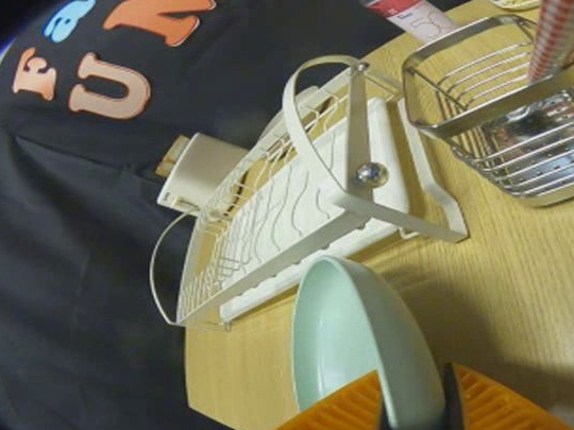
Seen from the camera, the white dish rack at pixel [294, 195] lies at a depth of 43.2 cm.
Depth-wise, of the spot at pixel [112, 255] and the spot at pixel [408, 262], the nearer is the spot at pixel [408, 262].
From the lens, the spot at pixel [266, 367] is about 36.3 cm away.
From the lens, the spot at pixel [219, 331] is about 54.2 cm away.
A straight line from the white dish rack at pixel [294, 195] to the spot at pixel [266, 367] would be 23.5 cm long.
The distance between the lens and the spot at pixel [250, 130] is 82.5 cm.
